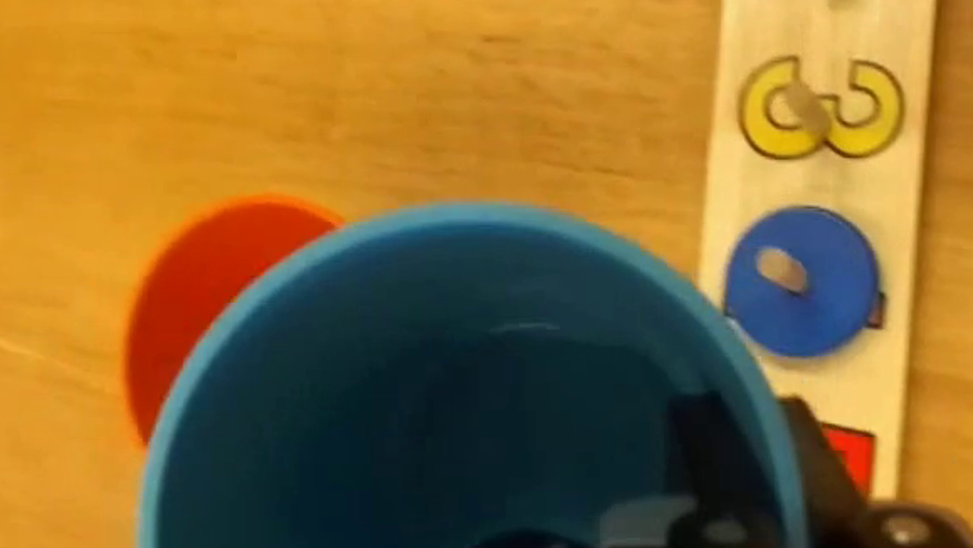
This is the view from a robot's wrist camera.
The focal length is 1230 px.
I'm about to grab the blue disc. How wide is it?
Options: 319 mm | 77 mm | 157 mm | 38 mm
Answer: 38 mm
